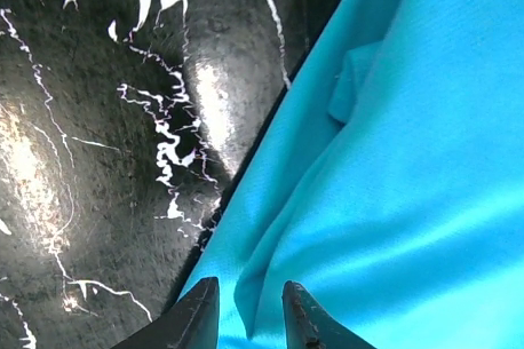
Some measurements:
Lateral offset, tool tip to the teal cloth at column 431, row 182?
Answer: right by 6.3 centimetres
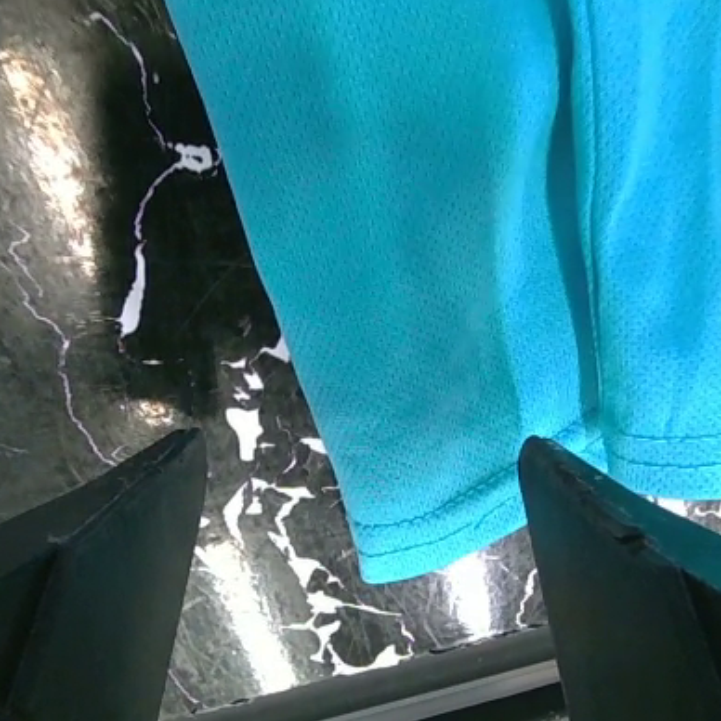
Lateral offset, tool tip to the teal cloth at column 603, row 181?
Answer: right by 4.2 centimetres
